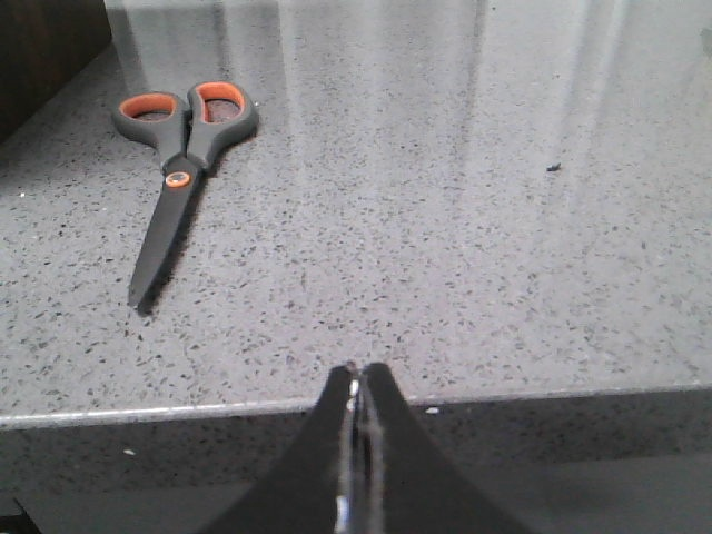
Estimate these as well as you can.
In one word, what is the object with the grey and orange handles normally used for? Cutting
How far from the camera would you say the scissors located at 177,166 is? 10.4 inches
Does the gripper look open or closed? Closed, or nearly so
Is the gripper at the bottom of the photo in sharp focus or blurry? Blurry
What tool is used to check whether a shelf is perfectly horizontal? A spirit level
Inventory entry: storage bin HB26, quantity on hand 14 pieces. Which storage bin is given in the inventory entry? HB26
